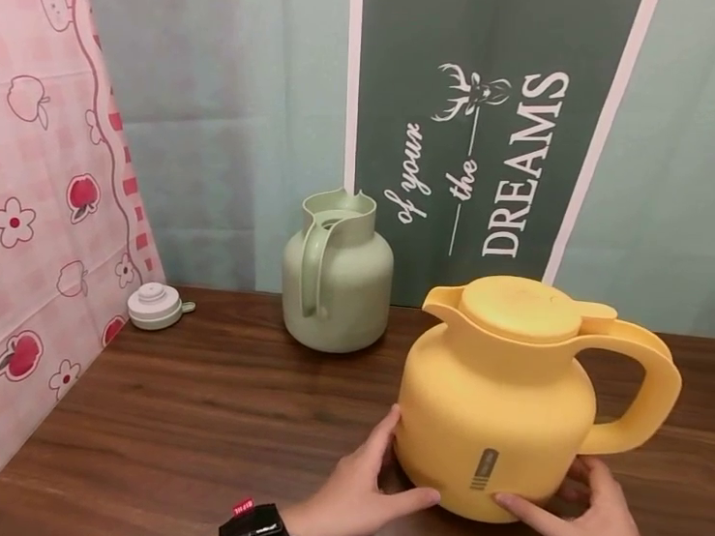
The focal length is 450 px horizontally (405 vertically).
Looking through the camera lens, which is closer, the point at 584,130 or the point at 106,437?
the point at 106,437

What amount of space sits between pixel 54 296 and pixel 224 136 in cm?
34.9

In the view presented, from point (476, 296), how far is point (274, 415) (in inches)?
12.42

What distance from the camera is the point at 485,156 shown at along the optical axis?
655 mm

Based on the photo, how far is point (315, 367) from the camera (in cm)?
64.9

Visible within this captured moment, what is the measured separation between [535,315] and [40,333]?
0.559m

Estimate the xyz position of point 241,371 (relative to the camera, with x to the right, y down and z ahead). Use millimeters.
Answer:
(-167, 167, 634)

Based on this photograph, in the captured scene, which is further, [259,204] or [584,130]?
[259,204]

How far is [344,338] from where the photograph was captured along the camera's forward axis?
0.648 meters

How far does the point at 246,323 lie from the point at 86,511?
368 millimetres

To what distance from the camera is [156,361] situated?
0.638 m

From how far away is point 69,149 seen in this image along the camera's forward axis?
1.697ft

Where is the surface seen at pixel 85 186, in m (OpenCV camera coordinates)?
(-0.376, -0.127, 0.557)

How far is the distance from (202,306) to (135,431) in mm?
282

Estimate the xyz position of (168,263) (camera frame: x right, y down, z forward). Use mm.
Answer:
(-349, -9, 780)

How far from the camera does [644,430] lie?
444 mm

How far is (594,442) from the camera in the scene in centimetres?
45.9

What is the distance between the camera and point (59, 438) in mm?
505

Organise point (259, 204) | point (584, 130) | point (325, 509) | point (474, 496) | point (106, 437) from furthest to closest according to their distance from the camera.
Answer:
point (259, 204) > point (584, 130) > point (106, 437) > point (474, 496) > point (325, 509)

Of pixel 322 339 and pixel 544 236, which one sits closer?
pixel 322 339

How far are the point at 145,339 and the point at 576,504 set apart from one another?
593mm

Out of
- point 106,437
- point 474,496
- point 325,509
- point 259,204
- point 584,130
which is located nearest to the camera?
point 325,509

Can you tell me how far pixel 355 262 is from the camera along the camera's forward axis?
600 millimetres
